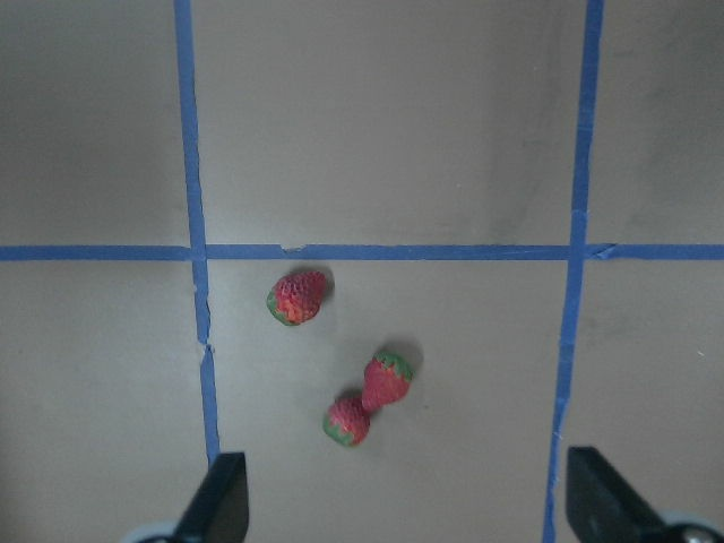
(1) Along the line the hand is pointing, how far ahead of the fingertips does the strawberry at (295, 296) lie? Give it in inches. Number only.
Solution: 6.3
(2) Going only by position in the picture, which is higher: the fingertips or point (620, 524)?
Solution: the fingertips
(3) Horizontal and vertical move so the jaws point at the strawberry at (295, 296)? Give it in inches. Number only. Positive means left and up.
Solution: [2.2, 1.1]
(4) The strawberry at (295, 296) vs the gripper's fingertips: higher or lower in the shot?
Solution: higher
